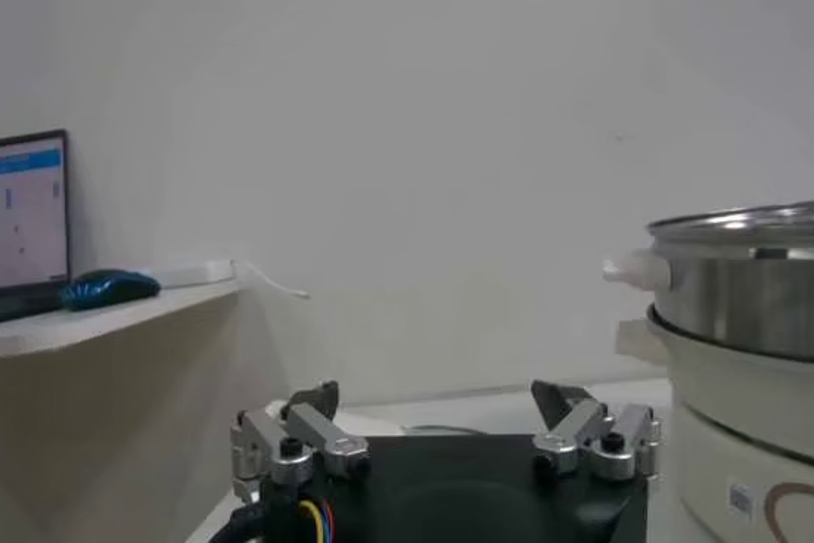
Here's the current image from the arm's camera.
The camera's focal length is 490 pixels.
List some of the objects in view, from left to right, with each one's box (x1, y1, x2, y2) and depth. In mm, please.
blue computer mouse: [59, 269, 161, 311], 502 mm
white power strip: [142, 260, 236, 289], 658 mm

